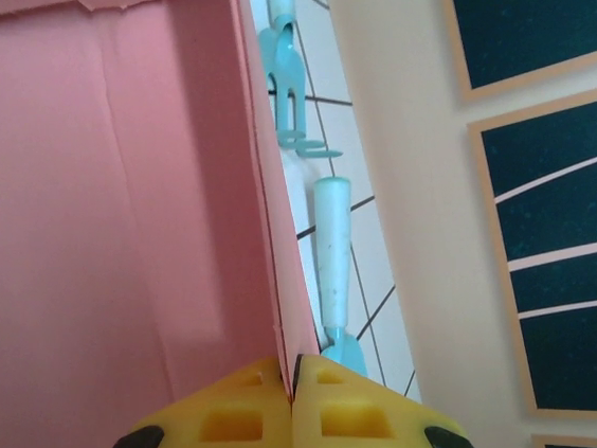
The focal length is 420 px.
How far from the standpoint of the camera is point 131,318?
113 mm

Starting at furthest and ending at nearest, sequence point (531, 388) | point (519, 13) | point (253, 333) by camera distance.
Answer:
point (531, 388)
point (519, 13)
point (253, 333)

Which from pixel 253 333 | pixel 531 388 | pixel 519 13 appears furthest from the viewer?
pixel 531 388

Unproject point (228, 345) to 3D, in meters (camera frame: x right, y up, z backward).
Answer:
(-0.019, -0.032, -0.110)

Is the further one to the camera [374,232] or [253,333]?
[374,232]

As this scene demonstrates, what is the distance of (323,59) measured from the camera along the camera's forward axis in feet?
1.28

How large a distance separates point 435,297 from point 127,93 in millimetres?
438

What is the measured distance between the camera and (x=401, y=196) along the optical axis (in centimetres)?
47.4

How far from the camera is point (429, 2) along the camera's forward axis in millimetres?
428

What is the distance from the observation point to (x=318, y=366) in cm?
8.5

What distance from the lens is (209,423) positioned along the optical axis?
6.8cm

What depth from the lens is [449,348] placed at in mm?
484

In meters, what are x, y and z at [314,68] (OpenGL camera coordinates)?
(0.014, 0.136, -0.366)

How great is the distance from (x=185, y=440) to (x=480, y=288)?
455 millimetres

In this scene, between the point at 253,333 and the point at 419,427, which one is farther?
the point at 253,333

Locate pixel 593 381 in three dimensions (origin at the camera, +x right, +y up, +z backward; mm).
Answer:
(301, -161, -433)

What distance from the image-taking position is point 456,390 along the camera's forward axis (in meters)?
0.49

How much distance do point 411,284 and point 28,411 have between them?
429 mm

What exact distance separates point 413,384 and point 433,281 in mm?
116

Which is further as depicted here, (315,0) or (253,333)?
(315,0)

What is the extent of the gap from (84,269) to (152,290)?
0.02 metres

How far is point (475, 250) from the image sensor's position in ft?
1.49

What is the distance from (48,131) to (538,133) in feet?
1.41
